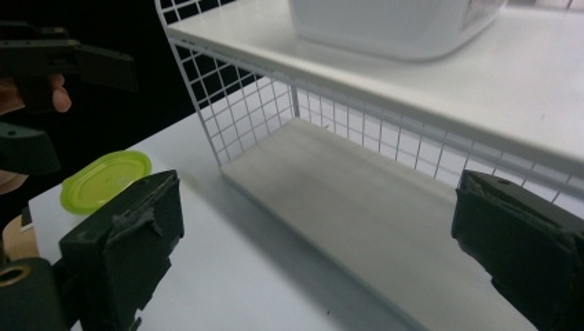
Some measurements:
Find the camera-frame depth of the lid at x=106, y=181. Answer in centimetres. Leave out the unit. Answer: 36.5
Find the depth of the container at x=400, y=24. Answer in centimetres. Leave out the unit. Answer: 14.9
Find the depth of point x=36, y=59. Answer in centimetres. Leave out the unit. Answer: 19.1
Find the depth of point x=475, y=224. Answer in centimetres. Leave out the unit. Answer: 8.1
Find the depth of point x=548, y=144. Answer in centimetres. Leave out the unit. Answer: 10.4
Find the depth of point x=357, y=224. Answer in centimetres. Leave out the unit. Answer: 31.1
